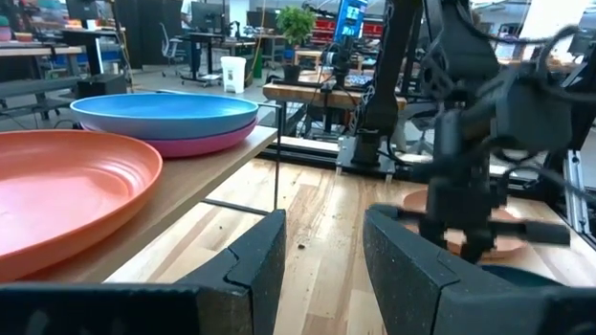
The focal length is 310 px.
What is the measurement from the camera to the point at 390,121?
62.6cm

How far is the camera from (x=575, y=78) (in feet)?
1.72

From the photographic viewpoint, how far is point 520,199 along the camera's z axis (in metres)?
0.61

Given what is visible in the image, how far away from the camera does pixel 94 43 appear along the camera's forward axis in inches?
132.78

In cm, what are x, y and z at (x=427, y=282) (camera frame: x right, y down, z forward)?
(2.7, 2.4, 6.3)

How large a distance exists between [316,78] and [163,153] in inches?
67.15

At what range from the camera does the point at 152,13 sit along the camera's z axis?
4.41 meters

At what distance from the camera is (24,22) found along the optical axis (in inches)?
115.89

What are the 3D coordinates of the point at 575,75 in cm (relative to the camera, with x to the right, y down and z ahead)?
(47.6, -15.8, 52.4)

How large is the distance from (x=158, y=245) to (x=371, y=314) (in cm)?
28.7

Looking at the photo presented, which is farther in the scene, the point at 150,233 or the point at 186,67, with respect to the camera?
the point at 186,67

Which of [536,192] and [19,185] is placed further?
[536,192]

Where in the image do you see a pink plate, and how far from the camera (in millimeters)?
(198, 142), 301 millimeters

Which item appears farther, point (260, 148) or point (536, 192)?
point (536, 192)

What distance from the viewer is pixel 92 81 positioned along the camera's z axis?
115.27 inches

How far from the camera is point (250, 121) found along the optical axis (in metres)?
0.35

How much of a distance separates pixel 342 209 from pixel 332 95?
1219 millimetres

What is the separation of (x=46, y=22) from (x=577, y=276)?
4464mm
